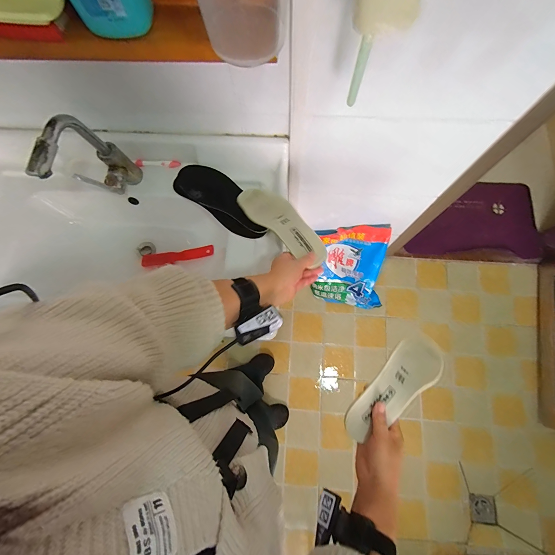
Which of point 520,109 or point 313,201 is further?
point 313,201

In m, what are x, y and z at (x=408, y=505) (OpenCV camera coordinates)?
(0.613, 1.068, 1.296)

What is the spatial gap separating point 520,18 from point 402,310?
1.177 m

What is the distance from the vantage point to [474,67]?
50.8 cm

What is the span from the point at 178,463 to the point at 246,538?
10.7 centimetres

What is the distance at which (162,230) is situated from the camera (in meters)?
0.842

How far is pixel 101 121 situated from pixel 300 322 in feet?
3.693

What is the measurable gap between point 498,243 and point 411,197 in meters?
0.945

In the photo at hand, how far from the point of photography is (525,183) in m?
1.512

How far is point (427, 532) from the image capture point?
1.227 m

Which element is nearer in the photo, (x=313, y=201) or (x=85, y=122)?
(x=85, y=122)

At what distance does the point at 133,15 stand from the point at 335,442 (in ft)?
4.799

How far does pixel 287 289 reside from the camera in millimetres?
488

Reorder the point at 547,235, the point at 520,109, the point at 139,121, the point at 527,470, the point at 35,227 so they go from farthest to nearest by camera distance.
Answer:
the point at 547,235
the point at 527,470
the point at 35,227
the point at 139,121
the point at 520,109

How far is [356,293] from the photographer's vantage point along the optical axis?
134.2 cm

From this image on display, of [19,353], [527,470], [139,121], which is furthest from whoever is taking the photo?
[527,470]

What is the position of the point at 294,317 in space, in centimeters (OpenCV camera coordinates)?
(8.8, 21.1, 144.6)

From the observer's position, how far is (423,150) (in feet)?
2.319

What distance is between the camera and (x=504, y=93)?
52.9 centimetres

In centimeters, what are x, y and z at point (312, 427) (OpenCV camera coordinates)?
(16.7, 72.9, 134.1)

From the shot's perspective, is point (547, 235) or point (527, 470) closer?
point (527, 470)

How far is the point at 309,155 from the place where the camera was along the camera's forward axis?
752 millimetres

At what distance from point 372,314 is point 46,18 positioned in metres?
1.453
